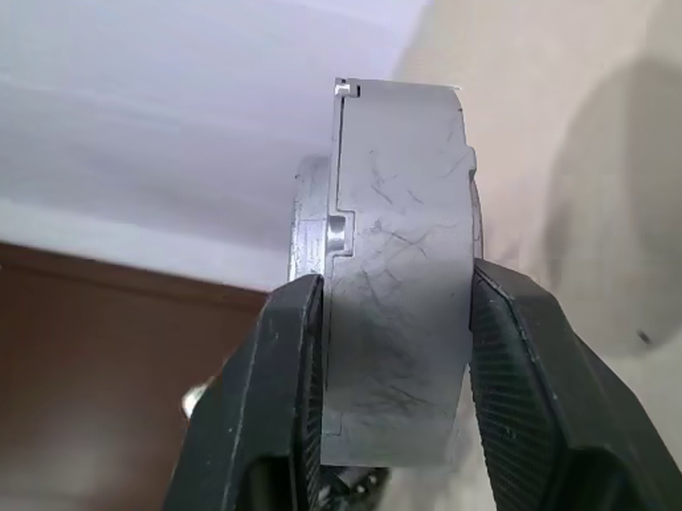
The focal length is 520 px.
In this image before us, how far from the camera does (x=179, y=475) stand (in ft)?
0.201

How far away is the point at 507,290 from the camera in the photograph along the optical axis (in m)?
0.080

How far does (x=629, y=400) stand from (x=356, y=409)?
0.163 ft

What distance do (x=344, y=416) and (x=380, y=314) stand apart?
0.024 meters

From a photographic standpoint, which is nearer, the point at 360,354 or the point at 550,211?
the point at 360,354

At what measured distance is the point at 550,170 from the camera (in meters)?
0.228

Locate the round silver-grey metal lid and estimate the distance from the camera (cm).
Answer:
(396, 279), 9.1 cm

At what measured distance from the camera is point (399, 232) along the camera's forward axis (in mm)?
91

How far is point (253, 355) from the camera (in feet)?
0.239

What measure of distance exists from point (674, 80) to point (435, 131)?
0.102m

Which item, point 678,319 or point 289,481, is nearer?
point 289,481

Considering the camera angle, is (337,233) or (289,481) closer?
(289,481)

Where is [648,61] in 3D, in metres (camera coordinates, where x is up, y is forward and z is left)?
(0.065, 0.171, -0.103)

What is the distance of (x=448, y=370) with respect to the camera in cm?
9.6

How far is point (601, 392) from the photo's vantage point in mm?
66

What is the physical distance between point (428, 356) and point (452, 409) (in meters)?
0.014

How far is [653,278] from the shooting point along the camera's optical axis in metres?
0.153

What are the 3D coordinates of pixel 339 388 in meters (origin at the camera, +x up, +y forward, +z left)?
(-0.025, 0.098, 0.000)
